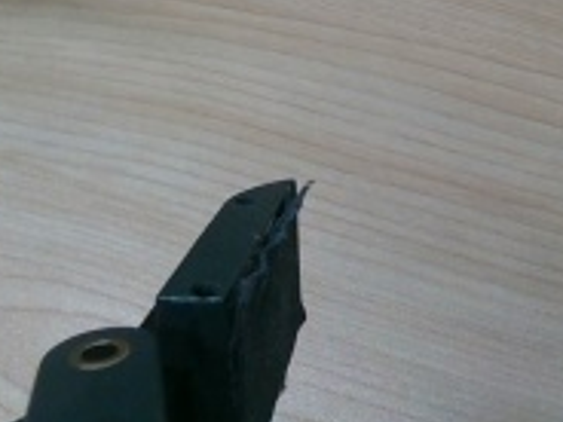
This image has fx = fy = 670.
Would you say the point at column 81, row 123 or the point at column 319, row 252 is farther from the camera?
the point at column 81, row 123

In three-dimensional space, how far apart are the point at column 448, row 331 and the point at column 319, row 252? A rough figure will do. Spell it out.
four centimetres

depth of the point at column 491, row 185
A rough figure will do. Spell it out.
seventeen centimetres

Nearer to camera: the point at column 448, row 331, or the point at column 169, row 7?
the point at column 448, row 331

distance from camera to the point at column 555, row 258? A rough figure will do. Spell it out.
sixteen centimetres

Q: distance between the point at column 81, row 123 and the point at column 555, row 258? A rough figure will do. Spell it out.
fourteen centimetres

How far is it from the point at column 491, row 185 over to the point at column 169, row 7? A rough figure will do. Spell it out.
thirteen centimetres

